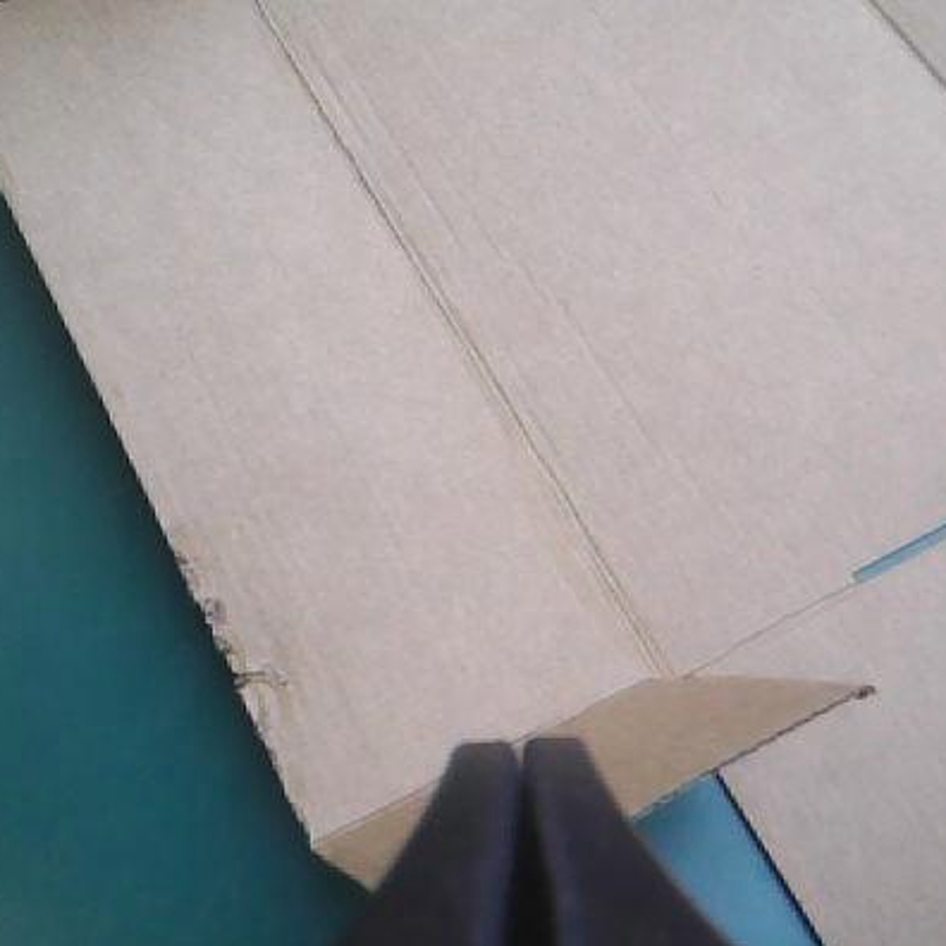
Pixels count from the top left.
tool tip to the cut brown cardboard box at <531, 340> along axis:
9.0 inches
